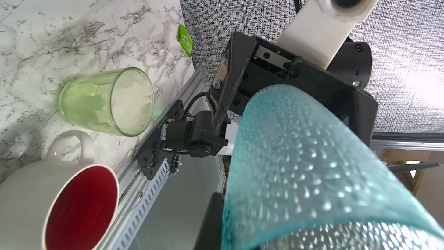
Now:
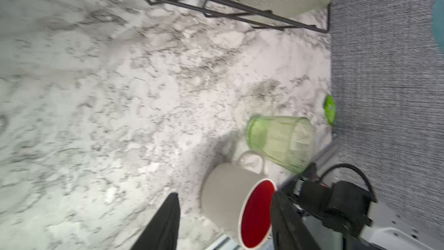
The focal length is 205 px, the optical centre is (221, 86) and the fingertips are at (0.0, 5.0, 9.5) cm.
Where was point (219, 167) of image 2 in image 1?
[7, 180]
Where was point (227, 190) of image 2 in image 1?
[21, 210]
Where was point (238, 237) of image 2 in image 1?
out of view
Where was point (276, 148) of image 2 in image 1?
[99, 118]
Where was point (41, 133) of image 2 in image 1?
out of view
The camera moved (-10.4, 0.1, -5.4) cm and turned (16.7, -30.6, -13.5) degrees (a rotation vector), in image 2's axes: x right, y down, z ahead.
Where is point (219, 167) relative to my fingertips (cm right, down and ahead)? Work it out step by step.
In image 1: (7, 180)
Lens distortion: small
Corrected for the turn = (7, 180) rotated by (-16.7, 30.6, 13.5) degrees = (134, 184)
Parallax in x = 134 - 219 = -85 px
Pixels from centre = 134 - 221 = -87 px
Depth = (focal length · move right - pixels from centre · move ahead) / parallax = (205 · (-10.4) - (-87) · (-5.4)) / (-85) = (-2132 - 469.8) / (-85) = -2601.8 / (-85) = 30.6 cm
Right of the camera ≈ -0.2 cm
Down from the camera ≈ 11.3 cm
From the fingertips = (right, down, depth) - fingertips = (-0.2, 11.3, 30.6) - (0.0, 5.0, 9.5) = (-0.2, 6.3, 21.1) cm
Is that point where the fingertips would close? no
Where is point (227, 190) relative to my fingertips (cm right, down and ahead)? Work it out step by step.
In image 1: (21, 210)
Lens distortion: small
Corrected for the turn = (21, 210) rotated by (-16.7, 30.6, 13.5) degrees = (131, 214)
Parallax in x = 131 - 227 = -96 px
Pixels from centre = 131 - 221 = -90 px
Depth = (focal length · move right - pixels from centre · move ahead) / parallax = (205 · (-10.4) - (-90) · (-5.4)) / (-96) = (-2132 - 486) / (-96) = -2618 / (-96) = 27.3 cm
Right of the camera ≈ 0.9 cm
Down from the camera ≈ 13.0 cm
From the fingertips = (right, down, depth) - fingertips = (0.9, 13.0, 27.3) - (0.0, 5.0, 9.5) = (0.9, 8.0, 17.8) cm
Is that point where the fingertips would close? no
